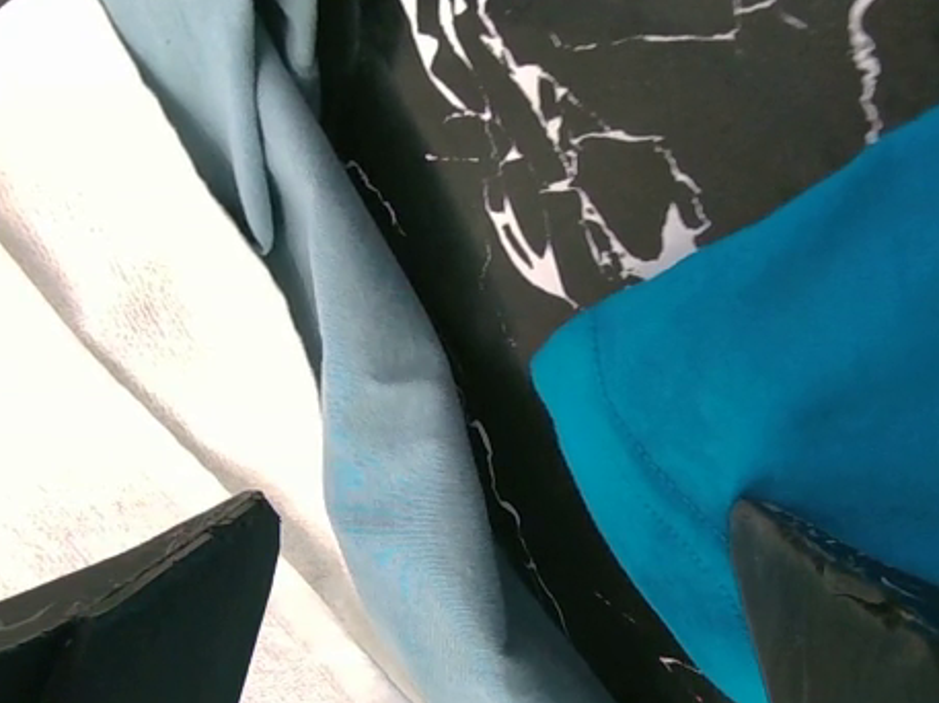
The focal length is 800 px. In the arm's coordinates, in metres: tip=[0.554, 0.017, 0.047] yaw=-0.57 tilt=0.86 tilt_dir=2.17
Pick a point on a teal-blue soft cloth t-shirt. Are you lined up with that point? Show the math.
Teal-blue soft cloth t-shirt: pixel (919, 360)
Spot straight below the gripper: (596, 458)
Offset right in the picture ≈ 0.053 m
Offset up in the picture ≈ 0.043 m
Picture right, in the arm's axes = (cos(yaw), sin(yaw)) = (cos(-0.57), sin(-0.57)) = (0.842, -0.540)
Picture up, in the arm's axes = (-sin(yaw), cos(yaw)) = (0.540, 0.842)
Move = offset right × picture right + offset up × picture up = 0.053 × (0.842, -0.540) + 0.043 × (0.540, 0.842) = (0.068, 0.008) m
New position = tip + move = (0.554, 0.017) + (0.068, 0.008) = (0.622, 0.025) m
Distance to move = √(0.068² + 0.008²) = 0.068 m
Lined up (within 0.02 m)? 0.068 ≥ 0.02, so no
